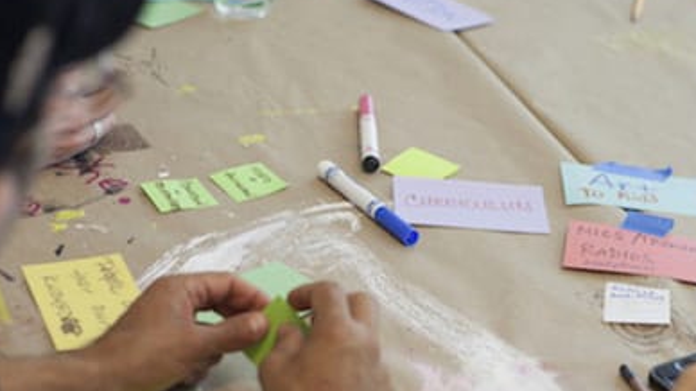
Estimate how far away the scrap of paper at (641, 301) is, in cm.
121.5
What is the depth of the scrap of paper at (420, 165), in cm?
141.2
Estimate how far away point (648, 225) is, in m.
1.339
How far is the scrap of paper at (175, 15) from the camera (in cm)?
170.4
